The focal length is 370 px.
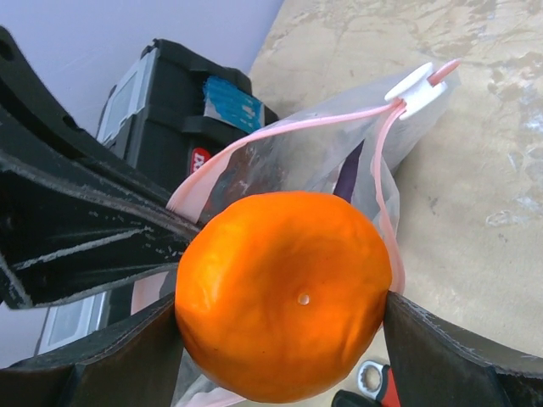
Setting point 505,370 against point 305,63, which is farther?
point 305,63

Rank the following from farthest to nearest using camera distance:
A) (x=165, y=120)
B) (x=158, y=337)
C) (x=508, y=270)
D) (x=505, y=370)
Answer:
(x=165, y=120)
(x=508, y=270)
(x=158, y=337)
(x=505, y=370)

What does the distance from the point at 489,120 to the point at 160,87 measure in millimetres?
349

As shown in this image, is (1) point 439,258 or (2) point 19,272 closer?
(2) point 19,272

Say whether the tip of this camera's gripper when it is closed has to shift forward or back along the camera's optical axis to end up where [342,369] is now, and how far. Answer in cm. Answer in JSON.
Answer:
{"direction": "back", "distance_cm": 2.4}

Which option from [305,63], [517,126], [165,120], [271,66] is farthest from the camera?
[271,66]

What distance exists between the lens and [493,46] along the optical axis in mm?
357

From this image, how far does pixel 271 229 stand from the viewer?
4.61 inches

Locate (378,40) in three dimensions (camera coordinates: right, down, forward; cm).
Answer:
(14.3, -21.8, 48.4)

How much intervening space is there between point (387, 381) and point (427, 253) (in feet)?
0.39

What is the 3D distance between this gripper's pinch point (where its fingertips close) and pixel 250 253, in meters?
0.04

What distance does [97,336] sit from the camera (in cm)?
9.3

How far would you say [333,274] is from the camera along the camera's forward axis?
123 mm

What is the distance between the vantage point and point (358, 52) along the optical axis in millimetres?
507

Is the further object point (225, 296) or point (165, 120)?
point (165, 120)

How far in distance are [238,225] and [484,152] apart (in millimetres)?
299

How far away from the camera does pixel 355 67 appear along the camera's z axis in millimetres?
499

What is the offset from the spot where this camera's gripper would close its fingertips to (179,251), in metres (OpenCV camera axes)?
(-0.046, -0.017, 0.017)

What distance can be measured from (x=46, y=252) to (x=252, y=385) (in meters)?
0.10

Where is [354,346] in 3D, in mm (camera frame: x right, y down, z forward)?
(28, 48, 122)

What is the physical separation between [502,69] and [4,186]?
1.304 ft

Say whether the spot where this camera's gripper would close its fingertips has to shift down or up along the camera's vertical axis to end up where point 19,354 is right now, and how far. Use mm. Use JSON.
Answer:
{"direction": "down", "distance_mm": 226}

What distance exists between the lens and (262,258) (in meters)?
0.12

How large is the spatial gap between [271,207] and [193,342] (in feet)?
0.16

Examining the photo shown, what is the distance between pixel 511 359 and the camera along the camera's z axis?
0.240 ft

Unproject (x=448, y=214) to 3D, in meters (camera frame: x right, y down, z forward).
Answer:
(0.163, 0.011, 0.331)

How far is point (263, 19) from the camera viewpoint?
73.9 cm
